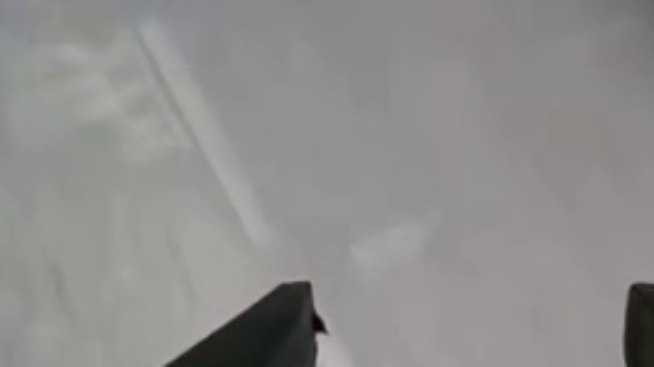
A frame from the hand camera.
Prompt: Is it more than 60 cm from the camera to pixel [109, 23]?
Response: no

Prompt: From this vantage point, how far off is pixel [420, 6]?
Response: 27 cm

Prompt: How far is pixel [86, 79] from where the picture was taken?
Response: 23 cm

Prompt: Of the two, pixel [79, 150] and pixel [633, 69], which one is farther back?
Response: pixel [633, 69]

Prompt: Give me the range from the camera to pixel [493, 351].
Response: 21 cm

